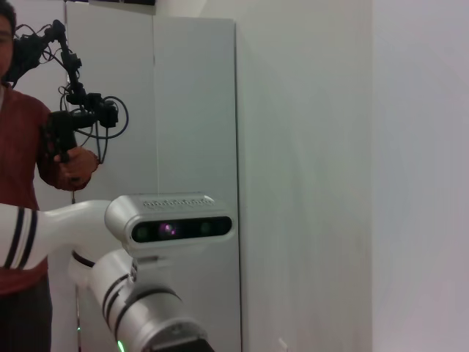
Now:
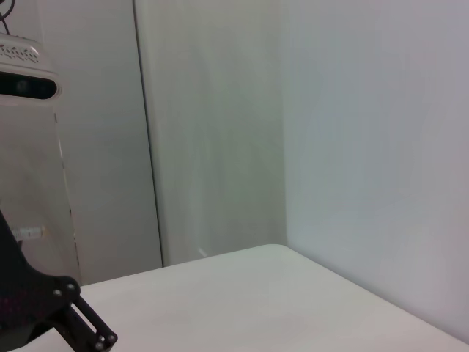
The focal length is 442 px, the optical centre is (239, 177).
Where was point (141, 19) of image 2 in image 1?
[242, 114]
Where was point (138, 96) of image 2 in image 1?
[233, 180]
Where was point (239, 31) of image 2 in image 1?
[333, 136]
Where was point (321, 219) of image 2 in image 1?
[409, 340]
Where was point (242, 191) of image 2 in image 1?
[328, 287]
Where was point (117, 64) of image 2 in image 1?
[217, 151]
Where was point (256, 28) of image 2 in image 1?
[350, 137]
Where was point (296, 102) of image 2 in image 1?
[386, 219]
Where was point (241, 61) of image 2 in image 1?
[333, 164]
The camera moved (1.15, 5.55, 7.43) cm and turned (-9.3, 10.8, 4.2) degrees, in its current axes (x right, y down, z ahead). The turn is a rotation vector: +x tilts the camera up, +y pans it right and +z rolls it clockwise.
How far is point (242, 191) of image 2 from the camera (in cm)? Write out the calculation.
Match in image 1: (328, 287)
Lens distortion: small
Without the rotation = (328, 287) rotated by (9.3, -10.8, -4.2) degrees = (247, 208)
Disparity in y = 208 − 191 = 17 px
Pixels from centre = 208 − 177 = 31 px
Depth = (focal length × move down − pixels from centre × move ahead) / disparity = (442 × 5.55 − 31 × 7.43) / 17 = (2453.1 − 230.33) / 17 = 2222.77 / 17 = 130.8 cm
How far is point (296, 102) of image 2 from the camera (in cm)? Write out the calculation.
Match in image 1: (386, 219)
Lens distortion: small
Without the rotation = (386, 219) rotated by (9.3, -10.8, -4.2) degrees = (298, 139)
Disparity in y = 139 − 102 = 37 px
Pixels from centre = 139 − 177 = -38 px
Depth = (focal length × move down − pixels from centre × move ahead) / disparity = (442 × 5.55 − (-38) × 7.43) / 37 = (2453.1 − (-282.34)) / 37 = 2735.44 / 37 = 73.9 cm
